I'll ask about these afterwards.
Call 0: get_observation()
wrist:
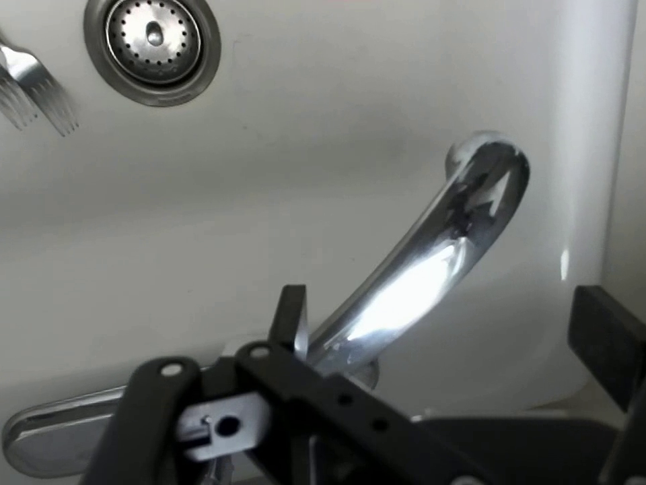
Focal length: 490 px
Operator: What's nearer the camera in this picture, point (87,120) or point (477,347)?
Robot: point (477,347)
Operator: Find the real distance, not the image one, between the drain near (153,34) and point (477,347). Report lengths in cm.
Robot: 38.7
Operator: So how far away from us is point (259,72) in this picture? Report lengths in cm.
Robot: 46.8
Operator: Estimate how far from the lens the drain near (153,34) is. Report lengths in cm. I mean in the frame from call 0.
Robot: 44.9
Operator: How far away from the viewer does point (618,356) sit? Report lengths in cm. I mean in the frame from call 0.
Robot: 12.9
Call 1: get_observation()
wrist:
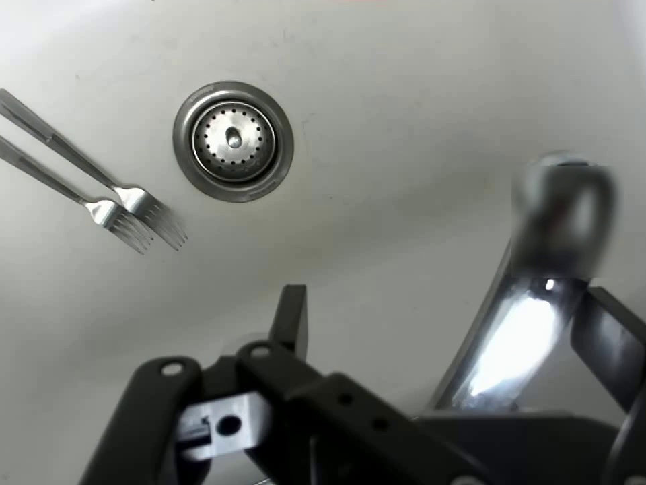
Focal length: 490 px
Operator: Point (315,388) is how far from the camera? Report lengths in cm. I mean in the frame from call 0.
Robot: 9.5
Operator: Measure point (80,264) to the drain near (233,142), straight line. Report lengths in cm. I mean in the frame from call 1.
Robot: 19.3
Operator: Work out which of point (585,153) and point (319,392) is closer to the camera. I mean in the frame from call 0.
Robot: point (319,392)
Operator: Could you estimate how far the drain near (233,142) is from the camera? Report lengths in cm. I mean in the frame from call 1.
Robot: 48.2
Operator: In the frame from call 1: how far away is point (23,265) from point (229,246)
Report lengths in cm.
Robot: 19.6
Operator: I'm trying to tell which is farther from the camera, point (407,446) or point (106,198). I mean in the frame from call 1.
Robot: point (106,198)
